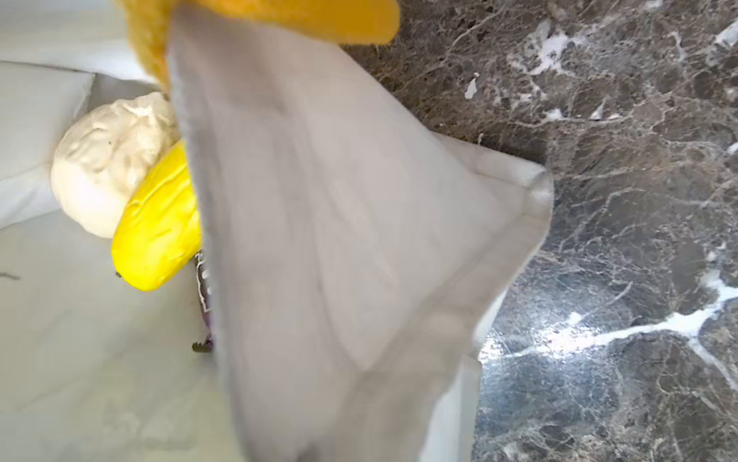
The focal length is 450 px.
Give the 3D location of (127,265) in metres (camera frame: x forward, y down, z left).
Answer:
(0.238, 0.016, 0.129)

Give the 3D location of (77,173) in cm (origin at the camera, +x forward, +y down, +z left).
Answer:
(24.2, -3.1, 16.3)

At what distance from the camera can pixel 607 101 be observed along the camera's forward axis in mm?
248

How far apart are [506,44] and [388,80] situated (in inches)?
2.83

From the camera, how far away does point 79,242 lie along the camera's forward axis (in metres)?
0.268

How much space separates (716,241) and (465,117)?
5.89 inches

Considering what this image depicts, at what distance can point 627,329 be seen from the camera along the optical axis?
270mm

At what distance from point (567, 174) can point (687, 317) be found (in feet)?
0.324

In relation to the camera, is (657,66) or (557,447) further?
(557,447)

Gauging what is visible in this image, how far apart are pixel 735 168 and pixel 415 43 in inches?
7.31

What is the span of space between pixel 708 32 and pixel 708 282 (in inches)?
5.01

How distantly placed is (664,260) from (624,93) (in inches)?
3.56

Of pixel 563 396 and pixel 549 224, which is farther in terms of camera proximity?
pixel 563 396

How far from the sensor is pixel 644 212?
0.256m

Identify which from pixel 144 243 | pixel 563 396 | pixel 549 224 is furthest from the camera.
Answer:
pixel 563 396

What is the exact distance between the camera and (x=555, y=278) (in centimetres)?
27.2

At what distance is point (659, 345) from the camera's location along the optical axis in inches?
10.57

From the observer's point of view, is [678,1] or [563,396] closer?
[678,1]

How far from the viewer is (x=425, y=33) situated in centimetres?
25.9

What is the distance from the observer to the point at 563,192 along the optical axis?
262 millimetres

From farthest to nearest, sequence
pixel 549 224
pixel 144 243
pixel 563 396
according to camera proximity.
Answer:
pixel 563 396 → pixel 549 224 → pixel 144 243

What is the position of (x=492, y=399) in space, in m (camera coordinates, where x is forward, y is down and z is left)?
(0.294, 0.096, -0.076)

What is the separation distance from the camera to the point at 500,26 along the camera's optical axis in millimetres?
250
